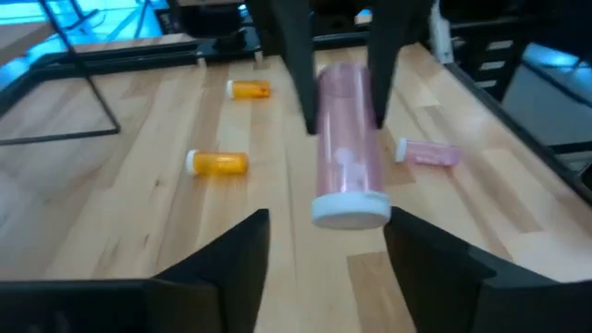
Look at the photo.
Query: I want to know how far the surface at 207,157 is from the camera. Use a full sentence.
Result: The camera's distance to the surface at 207,157 comes out to 333mm.
Query: Between the surface at 486,223 and the surface at 207,157, what's the distance? Use a full sentence.
Result: The Euclidean distance from the surface at 486,223 to the surface at 207,157 measures 285mm.
Query: please estimate depth for the surface at 275,237
Use a full sentence.
Result: From the viewpoint of this photo, the surface at 275,237 is 273mm away.
Query: Quick one: the surface at 562,106 or the surface at 486,223, which is farther out from the camera? Use a full sentence.
Result: Seen from the camera, of the surface at 486,223 and the surface at 562,106 the further one is the surface at 562,106.
